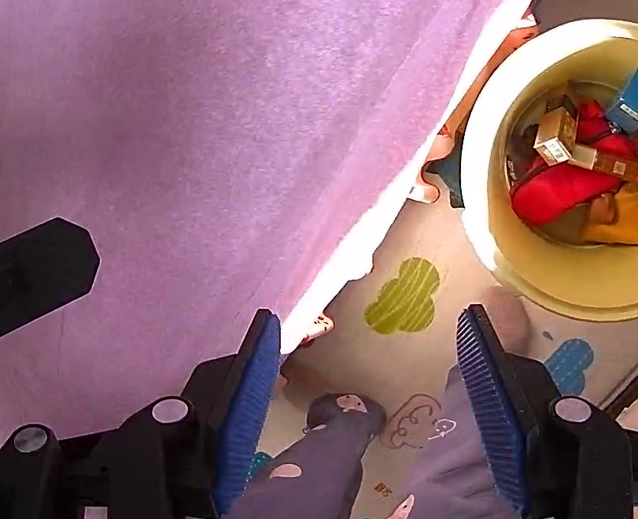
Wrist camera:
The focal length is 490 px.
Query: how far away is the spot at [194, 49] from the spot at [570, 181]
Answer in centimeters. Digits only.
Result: 50.0
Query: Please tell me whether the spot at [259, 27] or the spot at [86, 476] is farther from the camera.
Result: spot at [259, 27]
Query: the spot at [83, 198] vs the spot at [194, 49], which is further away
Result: spot at [83, 198]
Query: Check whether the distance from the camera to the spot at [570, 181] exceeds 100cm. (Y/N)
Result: N
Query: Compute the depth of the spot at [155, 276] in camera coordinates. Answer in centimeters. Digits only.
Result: 29.0
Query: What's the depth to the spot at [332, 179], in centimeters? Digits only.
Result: 29.3
